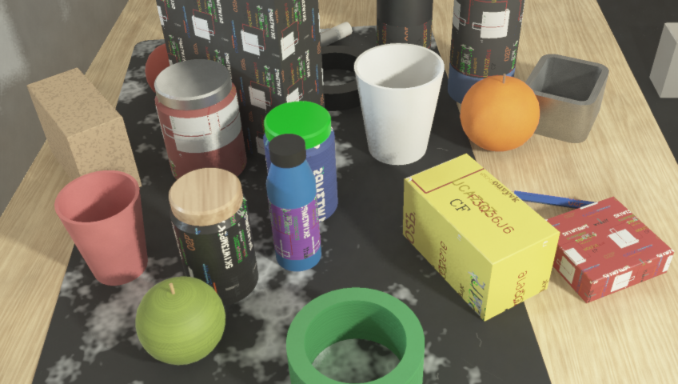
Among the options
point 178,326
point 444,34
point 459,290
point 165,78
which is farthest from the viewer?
point 444,34

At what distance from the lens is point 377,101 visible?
2.307ft

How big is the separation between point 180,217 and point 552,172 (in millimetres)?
393

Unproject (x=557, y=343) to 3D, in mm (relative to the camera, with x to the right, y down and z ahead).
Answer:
(177, 123, 581)

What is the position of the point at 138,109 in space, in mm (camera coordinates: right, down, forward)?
(-240, -99, 860)

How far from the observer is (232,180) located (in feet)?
1.893

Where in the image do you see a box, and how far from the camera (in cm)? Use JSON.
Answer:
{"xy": [478, 235], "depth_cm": 57.8}

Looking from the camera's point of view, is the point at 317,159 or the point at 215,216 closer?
the point at 215,216

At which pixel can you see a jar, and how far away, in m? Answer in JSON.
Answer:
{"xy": [200, 118], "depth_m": 0.680}

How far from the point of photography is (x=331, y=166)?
0.663 metres

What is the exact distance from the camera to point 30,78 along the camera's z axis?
111.9 centimetres

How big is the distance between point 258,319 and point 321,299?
0.077 metres

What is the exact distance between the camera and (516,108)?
0.721 metres

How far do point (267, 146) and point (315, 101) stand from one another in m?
0.126

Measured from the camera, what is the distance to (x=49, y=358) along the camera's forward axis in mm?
587

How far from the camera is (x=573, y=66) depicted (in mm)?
818

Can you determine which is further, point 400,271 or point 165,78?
point 165,78

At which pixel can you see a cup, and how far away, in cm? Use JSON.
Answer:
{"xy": [398, 109], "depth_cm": 70.3}

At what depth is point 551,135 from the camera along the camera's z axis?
0.787 metres

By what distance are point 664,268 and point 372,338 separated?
10.44 inches
